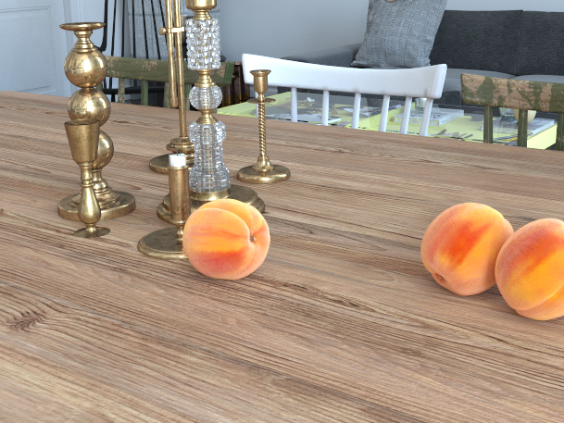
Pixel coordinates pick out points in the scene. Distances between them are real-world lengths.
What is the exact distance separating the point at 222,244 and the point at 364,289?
144 mm

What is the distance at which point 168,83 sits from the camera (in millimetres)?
1873

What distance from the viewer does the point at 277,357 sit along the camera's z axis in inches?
26.3

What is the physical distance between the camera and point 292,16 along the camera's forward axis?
5.99 meters

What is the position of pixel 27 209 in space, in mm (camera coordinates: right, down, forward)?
(-341, -3, 1090)

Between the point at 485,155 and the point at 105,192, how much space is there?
604mm

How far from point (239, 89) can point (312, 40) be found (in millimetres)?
700

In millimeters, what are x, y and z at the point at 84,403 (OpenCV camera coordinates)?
(-143, 138, 601)

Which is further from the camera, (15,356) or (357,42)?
(357,42)

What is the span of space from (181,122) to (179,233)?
1.27ft

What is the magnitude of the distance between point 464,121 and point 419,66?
5.68 metres

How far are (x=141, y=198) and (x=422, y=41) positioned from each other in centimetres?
386

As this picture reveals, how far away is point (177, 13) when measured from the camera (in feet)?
4.02

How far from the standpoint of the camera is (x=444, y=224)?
76 cm

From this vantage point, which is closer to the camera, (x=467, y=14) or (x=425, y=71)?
(x=425, y=71)

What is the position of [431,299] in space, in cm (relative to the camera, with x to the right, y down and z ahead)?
(14, 8, 78)

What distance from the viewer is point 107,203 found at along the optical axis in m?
1.05

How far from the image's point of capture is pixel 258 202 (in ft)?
3.48

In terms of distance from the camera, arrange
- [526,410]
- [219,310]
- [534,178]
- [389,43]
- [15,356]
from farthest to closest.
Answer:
[389,43]
[534,178]
[219,310]
[15,356]
[526,410]

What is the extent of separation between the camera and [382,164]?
4.16 feet

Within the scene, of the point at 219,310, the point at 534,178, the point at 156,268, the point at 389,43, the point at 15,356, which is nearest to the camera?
the point at 15,356

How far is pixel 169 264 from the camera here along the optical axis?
2.88ft

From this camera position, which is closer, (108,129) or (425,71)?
(425,71)
